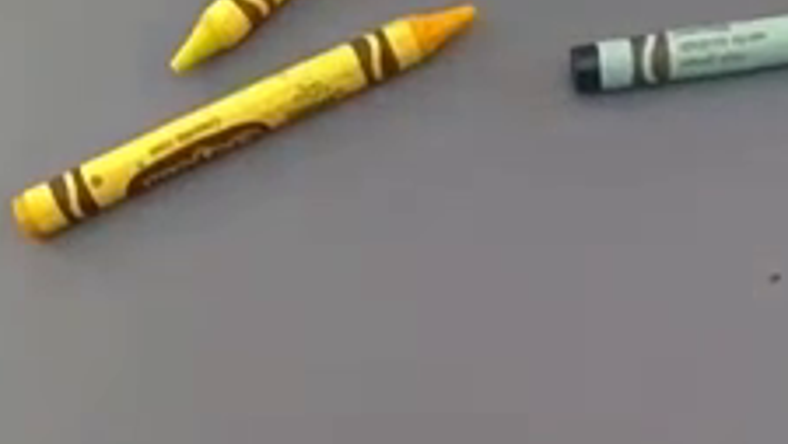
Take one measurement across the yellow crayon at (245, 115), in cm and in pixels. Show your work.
Physical size ≈ 9.1 cm
Edge pixels: (17, 222), (474, 9)
Size in the image = √((474 - 17)² + (222 - 9)²) = 504 px
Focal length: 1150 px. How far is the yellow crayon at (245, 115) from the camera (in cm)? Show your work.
Depth = focal length × physical size / size in the image = 1150 × 9.1 / 504 = 20.8 cm
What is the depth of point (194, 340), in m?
0.202
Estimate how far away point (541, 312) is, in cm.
19.4
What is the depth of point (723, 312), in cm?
19.0
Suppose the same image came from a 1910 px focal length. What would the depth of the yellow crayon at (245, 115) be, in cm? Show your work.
Depth = focal length × physical size / size in the image = 1910 × 9.1 / 504 = 34.5 cm
